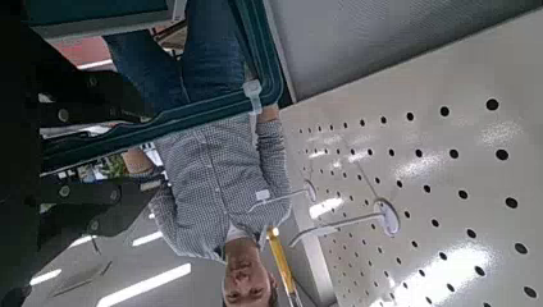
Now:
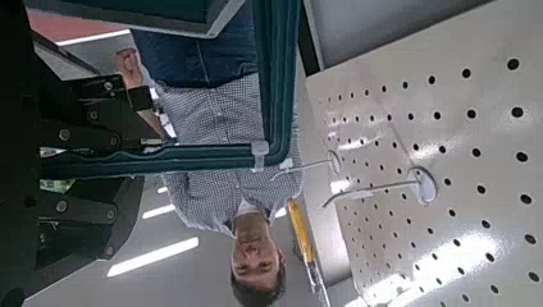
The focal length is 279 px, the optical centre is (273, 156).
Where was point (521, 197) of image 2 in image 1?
[468, 231]
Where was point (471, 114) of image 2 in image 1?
[419, 153]
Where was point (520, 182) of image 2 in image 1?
[465, 217]
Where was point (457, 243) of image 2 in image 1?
[422, 273]
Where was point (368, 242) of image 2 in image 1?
[347, 269]
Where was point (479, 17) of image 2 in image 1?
[413, 68]
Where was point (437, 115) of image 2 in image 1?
[391, 152]
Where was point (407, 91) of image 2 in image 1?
[365, 128]
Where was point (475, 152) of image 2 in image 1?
[426, 188]
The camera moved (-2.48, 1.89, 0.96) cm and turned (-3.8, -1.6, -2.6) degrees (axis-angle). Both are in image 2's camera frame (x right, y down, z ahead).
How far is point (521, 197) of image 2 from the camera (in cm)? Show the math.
In image 1: (468, 231)
Lens distortion: small
Corrected for the turn = (468, 231) rotated by (3.8, 1.6, 2.6) degrees = (473, 222)
Disparity in x = 473 - 521 = -48 px
Pixels from centre = 473 - 273 = 200 px
Depth = (focal length · move right - pixels from centre · move ahead) / disparity = (279 · (-2.48) - 200 · 0.96) / (-48) = (-691.92 - 192) / (-48) = -883.92 / (-48) = 18.4 cm
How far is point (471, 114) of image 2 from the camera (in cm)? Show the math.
In image 1: (419, 153)
Lens distortion: small
Corrected for the turn = (419, 153) rotated by (3.8, 1.6, 2.6) degrees = (430, 141)
Disparity in x = 430 - 471 = -41 px
Pixels from centre = 430 - 273 = 157 px
Depth = (focal length · move right - pixels from centre · move ahead) / disparity = (279 · (-2.48) - 157 · 0.96) / (-41) = (-691.92 - 150.72) / (-41) = -842.64 / (-41) = 20.6 cm
